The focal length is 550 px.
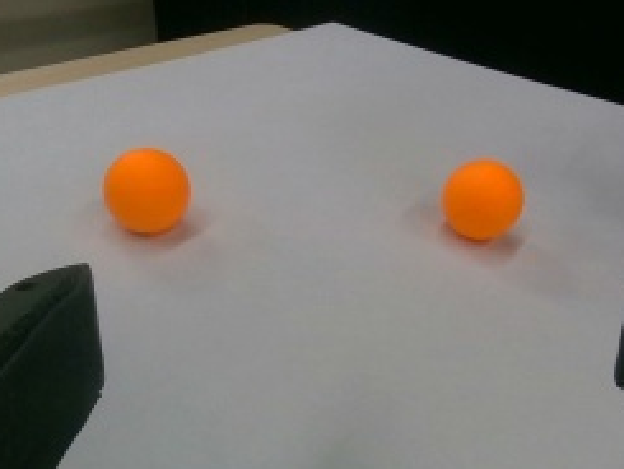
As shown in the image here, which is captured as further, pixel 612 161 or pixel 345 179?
pixel 612 161

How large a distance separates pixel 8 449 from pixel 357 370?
0.157m

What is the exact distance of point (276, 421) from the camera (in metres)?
0.186

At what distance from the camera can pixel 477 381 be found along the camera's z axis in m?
0.210

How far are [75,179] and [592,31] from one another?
743mm

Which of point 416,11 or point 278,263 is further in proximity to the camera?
point 416,11

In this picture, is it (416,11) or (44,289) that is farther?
(416,11)

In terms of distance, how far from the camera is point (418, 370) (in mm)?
212

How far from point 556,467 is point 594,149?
29.3 centimetres

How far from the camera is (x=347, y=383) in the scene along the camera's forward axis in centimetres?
20.3

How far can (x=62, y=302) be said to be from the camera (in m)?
0.076

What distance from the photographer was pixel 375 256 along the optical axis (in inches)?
10.63

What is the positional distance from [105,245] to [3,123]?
0.153 meters

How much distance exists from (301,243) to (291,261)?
0.051 feet

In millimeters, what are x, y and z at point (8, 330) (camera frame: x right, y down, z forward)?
(-37, 12, 66)

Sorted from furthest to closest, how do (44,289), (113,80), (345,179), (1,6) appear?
(1,6) → (113,80) → (345,179) → (44,289)

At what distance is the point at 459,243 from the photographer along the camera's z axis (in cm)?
28.7

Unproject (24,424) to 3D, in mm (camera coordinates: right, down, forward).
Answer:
(-35, 23, 66)

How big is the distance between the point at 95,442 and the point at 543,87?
0.488m

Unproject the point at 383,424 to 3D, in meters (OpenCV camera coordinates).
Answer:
(0.025, 0.066, 0.190)

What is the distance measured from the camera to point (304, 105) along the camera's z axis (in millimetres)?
420

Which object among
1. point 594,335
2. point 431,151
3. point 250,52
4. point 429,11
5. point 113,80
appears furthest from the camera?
point 429,11

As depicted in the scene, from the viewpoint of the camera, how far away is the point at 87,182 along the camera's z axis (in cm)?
30.1
